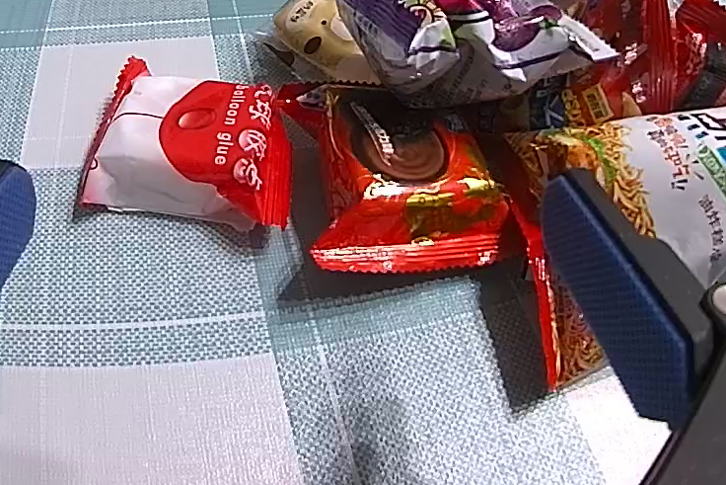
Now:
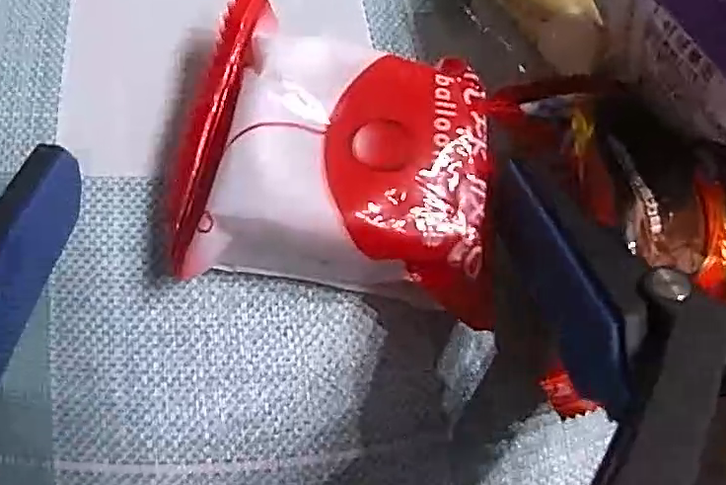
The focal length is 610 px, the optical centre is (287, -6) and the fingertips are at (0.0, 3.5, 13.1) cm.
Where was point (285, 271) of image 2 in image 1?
[153, 208]
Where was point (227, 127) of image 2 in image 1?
[108, 123]
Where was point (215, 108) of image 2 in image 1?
[106, 118]
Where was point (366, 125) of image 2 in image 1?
[188, 111]
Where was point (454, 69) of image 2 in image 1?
[255, 85]
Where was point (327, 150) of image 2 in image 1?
[162, 124]
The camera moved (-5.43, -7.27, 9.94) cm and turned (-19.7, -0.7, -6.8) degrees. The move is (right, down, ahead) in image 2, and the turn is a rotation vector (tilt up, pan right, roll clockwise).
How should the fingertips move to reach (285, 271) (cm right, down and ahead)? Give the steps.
Same point in image 1: (153, 208)
Lens distortion: significant, but it mostly cancels in the depth
Without the rotation = (153, 208) rotated by (19.7, 0.7, 6.8) degrees = (157, -25)
Disparity in y = -25 − 271 = -296 px
Pixels from centre = -25 − (-6) = -19 px
Depth = (focal length × move down − pixels from centre × move ahead) / disparity = (610 × (-7.27) − (-19) × 9.94) / (-296) = (-4434.7 − (-188.86)) / (-296) = -4245.84 / (-296) = 14.3 cm
Right of the camera ≈ 0.0 cm
Down from the camera ≈ 7.0 cm
From the fingertips = (right, down, depth) − fingertips = (0.0, 7.0, 14.3) − (0.0, 3.5, 13.1) = (0.0, 3.5, 1.2) cm
Between the fingers? no
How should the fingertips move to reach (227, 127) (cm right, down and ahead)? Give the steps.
Same point in image 1: (108, 123)
Lens distortion: small
Without the rotation = (108, 123) rotated by (19.7, 0.7, 6.8) degrees = (116, -110)
Disparity in y = -110 − 127 = -237 px
Pixels from centre = -110 − (-6) = -104 px
Depth = (focal length × move down − pixels from centre × move ahead) / disparity = (610 × (-7.27) − (-104) × 9.94) / (-237) = (-4434.7 − (-1033.76)) / (-237) = -3400.94 / (-237) = 14.3 cm
Right of the camera = (x − centre x) × depth / focal length = (227 − 287) × 14.3 / 610 = -1.4 cm
Down from the camera = (y − centre y) × depth / focal length = (127 − (-6)) × 14.3 / 610 = 3.1 cm
From the fingertips = (right, down, depth) − fingertips = (-1.4, 3.1, 14.3) − (0.0, 3.5, 13.1) = (-1.4, -0.4, 1.2) cm
Between the fingers? maybe
